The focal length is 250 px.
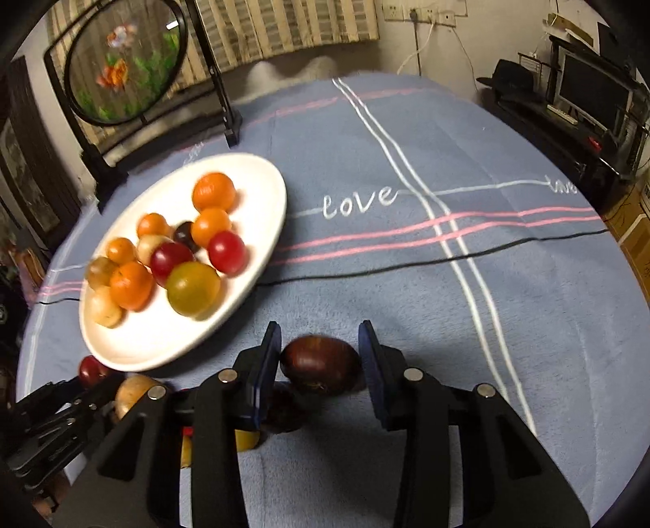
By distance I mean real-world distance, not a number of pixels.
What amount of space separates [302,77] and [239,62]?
0.271 meters

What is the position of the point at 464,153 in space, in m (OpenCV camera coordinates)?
(0.156, -0.123, 0.223)

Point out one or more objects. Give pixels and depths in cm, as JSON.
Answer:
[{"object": "dark plum", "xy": [320, 364], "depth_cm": 10.7}]

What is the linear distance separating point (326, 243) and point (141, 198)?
262mm

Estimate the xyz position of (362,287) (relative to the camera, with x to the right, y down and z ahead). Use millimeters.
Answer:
(27, 15, 163)

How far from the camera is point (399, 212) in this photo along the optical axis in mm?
190

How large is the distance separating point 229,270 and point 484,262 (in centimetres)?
18.4

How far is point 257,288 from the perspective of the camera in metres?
0.179

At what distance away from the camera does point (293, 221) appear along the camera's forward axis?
0.702ft

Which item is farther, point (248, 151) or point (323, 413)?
point (248, 151)

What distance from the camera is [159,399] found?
0.061m

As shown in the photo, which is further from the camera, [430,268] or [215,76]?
[215,76]

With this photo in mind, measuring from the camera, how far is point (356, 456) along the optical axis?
10.4cm

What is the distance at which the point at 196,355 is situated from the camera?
15.6 cm

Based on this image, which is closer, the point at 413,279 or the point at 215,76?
the point at 413,279

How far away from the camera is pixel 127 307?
0.172 metres

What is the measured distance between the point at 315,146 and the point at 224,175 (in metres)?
0.121

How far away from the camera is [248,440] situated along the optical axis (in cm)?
10.5
